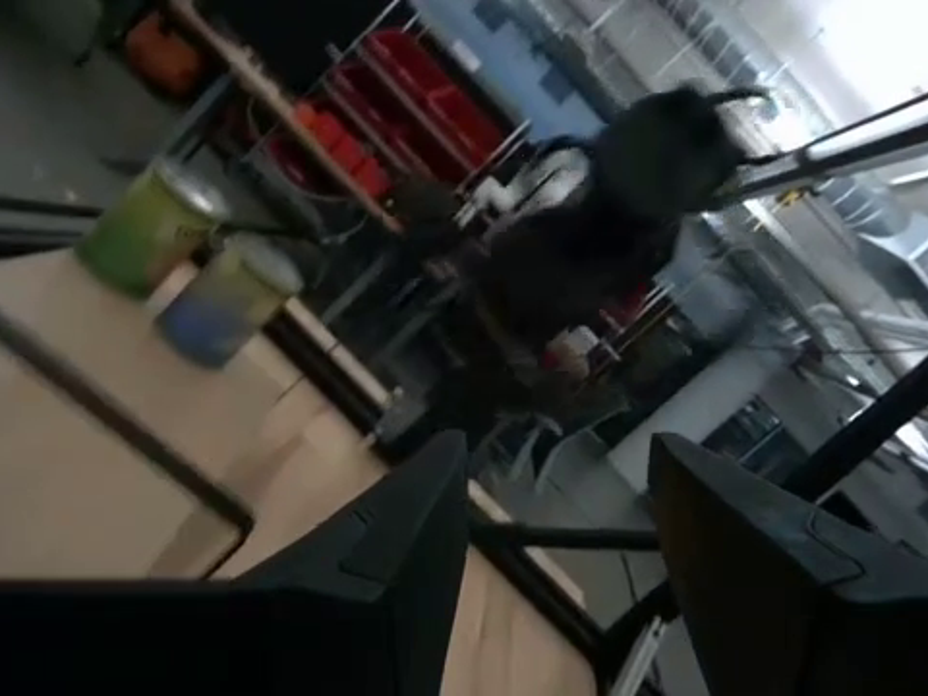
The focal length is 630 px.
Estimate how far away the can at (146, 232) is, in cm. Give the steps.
Real span ≈ 11.0 cm
Edge pixels: (100, 279), (200, 180)
Span in pixels = √((200 − 100)² + (279 − 180)²) = 141 px
Depth = focal length × real span / span in pixels = 630 × 11.0 / 141 = 49.1 cm
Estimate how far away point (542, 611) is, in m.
0.822
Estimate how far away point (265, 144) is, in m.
3.273
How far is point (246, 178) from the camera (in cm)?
333.0
